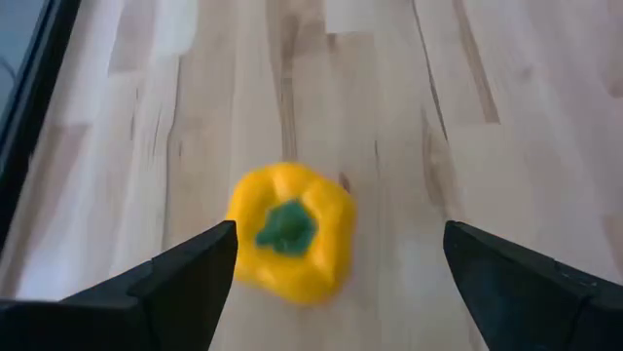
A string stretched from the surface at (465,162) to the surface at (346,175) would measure 9 cm.
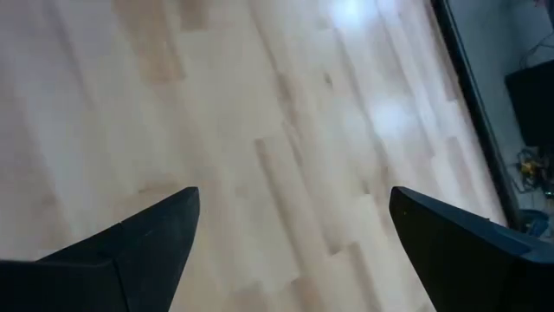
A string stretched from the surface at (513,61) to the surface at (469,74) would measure 245 cm.
